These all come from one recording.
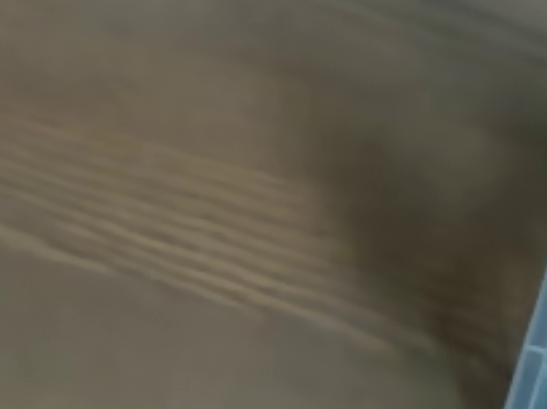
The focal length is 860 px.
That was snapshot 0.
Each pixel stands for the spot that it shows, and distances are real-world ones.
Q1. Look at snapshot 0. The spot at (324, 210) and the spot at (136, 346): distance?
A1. approximately 4.9 inches

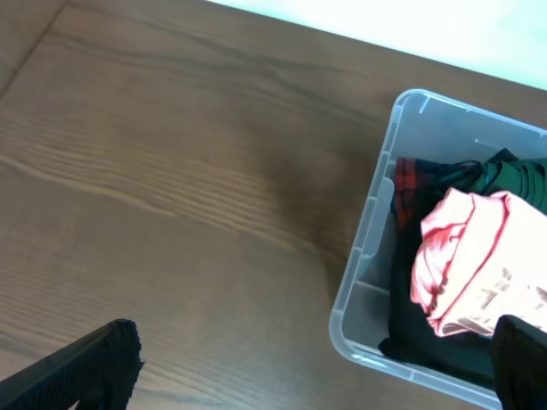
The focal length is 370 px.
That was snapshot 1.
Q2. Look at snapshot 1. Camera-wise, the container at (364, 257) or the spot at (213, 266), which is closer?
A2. the container at (364, 257)

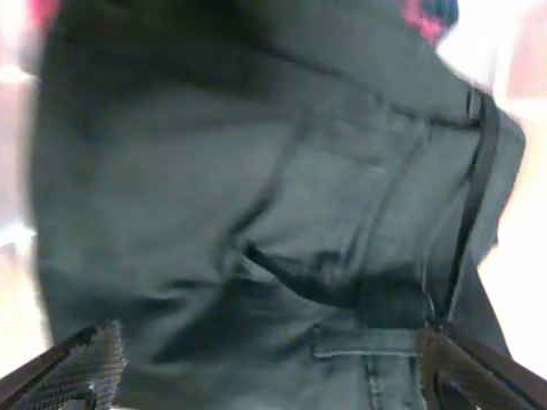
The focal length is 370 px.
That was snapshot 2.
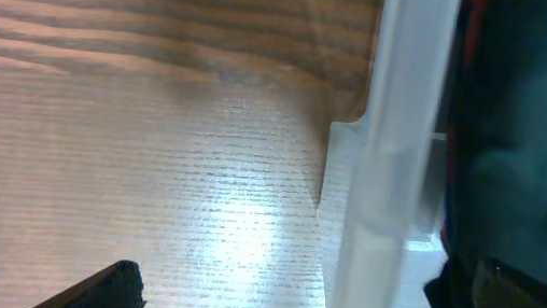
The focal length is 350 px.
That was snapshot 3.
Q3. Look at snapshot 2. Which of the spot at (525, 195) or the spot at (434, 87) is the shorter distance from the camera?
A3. the spot at (434, 87)

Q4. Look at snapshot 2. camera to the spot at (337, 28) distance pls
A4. approximately 9.6 inches

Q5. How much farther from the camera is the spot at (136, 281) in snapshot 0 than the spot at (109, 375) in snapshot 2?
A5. 15.4 inches

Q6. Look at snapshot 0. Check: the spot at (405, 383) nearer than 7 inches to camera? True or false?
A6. false

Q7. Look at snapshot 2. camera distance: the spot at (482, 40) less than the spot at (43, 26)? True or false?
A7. false

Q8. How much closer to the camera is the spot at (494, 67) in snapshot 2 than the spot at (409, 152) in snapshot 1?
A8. 7.2 inches

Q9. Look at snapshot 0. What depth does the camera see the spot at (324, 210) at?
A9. approximately 19.1 inches

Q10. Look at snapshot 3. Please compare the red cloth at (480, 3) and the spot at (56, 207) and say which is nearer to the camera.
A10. the red cloth at (480, 3)

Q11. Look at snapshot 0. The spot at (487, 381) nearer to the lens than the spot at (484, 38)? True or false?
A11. true

